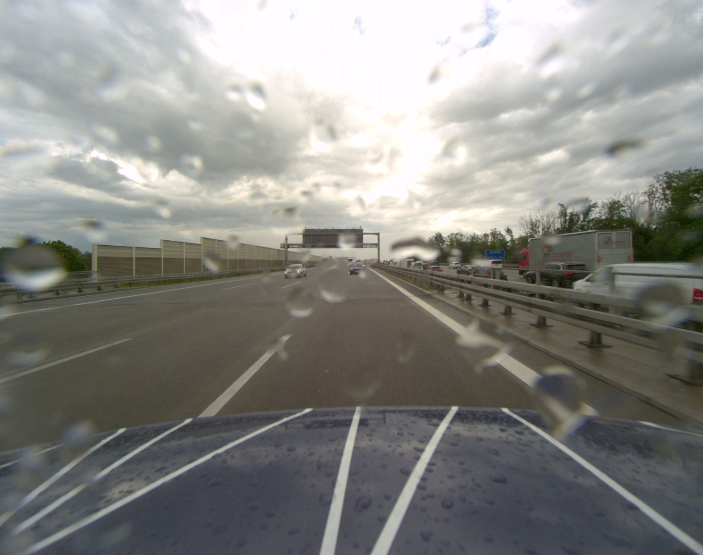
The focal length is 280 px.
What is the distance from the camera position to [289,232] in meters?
79.4

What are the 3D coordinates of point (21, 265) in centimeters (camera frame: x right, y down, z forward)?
(-5519, -211, 4901)

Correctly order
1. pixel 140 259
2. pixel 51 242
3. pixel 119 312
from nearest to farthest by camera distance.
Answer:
pixel 119 312 → pixel 140 259 → pixel 51 242

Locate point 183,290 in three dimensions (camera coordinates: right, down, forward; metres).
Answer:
(-11.49, 0.87, 19.83)

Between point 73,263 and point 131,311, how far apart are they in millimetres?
58290

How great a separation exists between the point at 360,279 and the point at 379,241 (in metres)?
55.5

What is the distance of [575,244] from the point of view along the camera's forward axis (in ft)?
71.5

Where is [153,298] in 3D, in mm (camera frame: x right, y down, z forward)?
(-10507, 1106, 15416)

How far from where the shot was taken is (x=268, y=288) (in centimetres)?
1959

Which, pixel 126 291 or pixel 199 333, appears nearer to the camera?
pixel 199 333

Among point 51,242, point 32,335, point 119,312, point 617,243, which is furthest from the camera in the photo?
point 51,242

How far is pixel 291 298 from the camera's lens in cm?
1335

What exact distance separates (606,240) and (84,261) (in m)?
76.2

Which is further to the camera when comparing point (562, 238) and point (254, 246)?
point (254, 246)

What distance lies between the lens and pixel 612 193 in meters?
70.8

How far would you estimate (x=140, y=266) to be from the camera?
29015mm

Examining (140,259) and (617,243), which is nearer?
(617,243)

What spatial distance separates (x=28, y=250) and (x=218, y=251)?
34.9 meters

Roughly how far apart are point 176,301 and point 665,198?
2853 inches

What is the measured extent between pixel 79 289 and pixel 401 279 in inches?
843

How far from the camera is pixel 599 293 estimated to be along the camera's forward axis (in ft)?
35.3

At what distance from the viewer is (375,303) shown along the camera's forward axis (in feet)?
35.7

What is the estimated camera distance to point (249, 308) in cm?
1099
